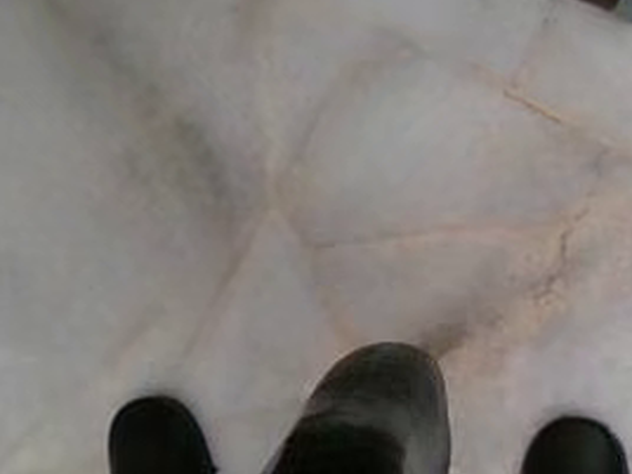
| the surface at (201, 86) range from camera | 71.5 cm |
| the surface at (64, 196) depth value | 73.9 cm |
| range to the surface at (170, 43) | 72.7 cm |
